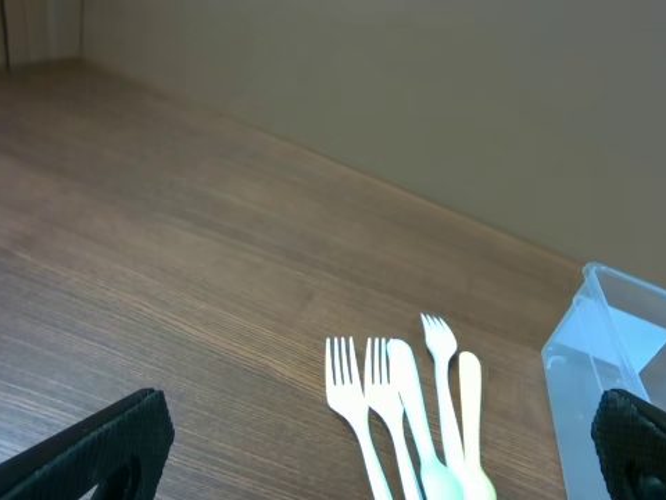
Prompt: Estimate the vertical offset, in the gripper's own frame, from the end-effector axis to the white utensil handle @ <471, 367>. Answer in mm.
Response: Move the gripper 175 mm down.

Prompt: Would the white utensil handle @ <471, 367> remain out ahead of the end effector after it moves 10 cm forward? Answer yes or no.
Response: yes

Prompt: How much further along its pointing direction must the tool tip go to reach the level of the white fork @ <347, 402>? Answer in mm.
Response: 157 mm in the pointing direction.

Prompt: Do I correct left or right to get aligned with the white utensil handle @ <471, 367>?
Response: Right, as far as I can tell.

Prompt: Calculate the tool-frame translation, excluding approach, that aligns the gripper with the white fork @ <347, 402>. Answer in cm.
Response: Shift 2.6 cm left and 15.3 cm down.

